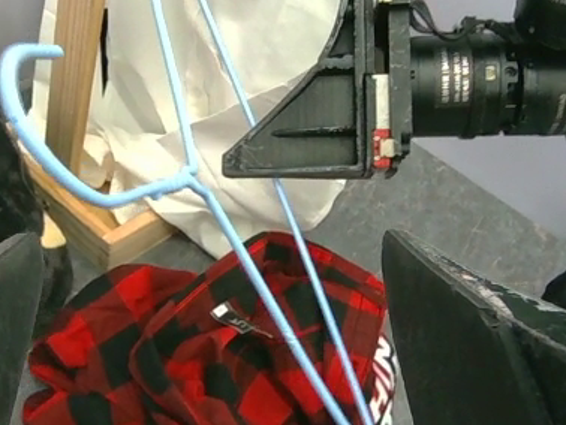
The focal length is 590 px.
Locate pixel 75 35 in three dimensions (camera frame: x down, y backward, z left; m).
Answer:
(-0.163, -0.512, 0.191)

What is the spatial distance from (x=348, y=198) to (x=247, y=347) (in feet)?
1.282

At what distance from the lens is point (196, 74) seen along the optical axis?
65.4 cm

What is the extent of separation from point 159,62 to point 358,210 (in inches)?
13.83

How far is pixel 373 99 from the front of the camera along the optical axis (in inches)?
11.87

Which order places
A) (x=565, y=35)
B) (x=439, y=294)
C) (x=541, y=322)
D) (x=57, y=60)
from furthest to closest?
(x=57, y=60)
(x=565, y=35)
(x=439, y=294)
(x=541, y=322)

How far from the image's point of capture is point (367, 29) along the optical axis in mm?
311

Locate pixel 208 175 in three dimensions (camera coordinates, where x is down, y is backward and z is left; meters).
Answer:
(-0.039, -0.618, 0.080)

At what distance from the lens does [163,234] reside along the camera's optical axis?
682 millimetres

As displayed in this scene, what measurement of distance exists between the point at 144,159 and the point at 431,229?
432mm

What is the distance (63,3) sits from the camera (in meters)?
0.501

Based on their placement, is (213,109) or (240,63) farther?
(213,109)

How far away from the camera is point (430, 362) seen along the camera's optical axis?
12.0 cm

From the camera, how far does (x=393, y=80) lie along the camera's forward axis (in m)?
0.297

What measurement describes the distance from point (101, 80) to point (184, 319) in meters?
0.405

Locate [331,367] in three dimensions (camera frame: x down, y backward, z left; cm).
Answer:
(12.1, -47.8, -3.7)

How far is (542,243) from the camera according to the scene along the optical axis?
2.961 ft

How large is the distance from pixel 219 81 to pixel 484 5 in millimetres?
512

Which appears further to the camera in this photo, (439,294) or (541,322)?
(439,294)

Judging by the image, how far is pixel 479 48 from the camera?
0.308 meters

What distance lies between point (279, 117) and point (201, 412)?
0.232 meters

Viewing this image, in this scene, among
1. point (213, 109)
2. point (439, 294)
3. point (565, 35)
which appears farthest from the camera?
point (213, 109)

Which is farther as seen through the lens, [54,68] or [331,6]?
[54,68]
